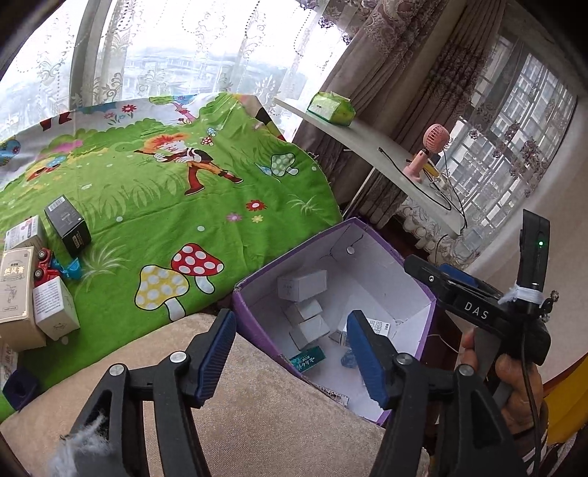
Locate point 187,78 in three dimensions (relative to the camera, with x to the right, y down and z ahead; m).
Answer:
(-0.317, -0.546, 0.493)

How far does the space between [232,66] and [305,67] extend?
32.0 cm

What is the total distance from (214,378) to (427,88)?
5.264 feet

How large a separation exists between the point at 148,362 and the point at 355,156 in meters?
1.340

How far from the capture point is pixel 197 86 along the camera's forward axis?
1.756ft

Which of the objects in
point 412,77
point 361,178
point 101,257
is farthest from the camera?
point 361,178

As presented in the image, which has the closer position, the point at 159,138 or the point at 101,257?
the point at 101,257

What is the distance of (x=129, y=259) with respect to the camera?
0.219 m

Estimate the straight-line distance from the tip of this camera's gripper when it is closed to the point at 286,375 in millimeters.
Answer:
82

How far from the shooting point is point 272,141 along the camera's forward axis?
17.02 inches

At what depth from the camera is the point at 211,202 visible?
1.090ft

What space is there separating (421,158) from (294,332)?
0.572 m

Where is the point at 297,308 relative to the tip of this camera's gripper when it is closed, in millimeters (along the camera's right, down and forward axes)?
(12, 49, 215)

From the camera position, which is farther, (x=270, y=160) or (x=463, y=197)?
(x=463, y=197)

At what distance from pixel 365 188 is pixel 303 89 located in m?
0.503

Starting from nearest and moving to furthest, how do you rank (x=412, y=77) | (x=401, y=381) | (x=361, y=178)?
(x=401, y=381) < (x=412, y=77) < (x=361, y=178)

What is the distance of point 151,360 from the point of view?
0.136m

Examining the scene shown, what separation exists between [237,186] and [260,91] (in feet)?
1.801

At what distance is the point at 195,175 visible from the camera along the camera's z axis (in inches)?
14.35

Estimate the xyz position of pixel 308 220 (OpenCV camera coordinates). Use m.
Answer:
(0.032, -0.055, 0.376)

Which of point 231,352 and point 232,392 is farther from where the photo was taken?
point 231,352

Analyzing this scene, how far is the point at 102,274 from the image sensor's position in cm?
19.3

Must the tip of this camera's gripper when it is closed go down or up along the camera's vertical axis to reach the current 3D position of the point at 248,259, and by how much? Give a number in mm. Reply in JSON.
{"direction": "up", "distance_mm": 28}

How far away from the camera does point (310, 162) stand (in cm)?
43.6

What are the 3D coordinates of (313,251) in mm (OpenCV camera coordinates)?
(42, -5, 399)

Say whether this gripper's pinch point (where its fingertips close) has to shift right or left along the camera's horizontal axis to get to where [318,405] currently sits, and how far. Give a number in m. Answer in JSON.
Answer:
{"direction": "right", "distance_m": 0.023}

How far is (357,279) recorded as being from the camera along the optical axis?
1.610ft
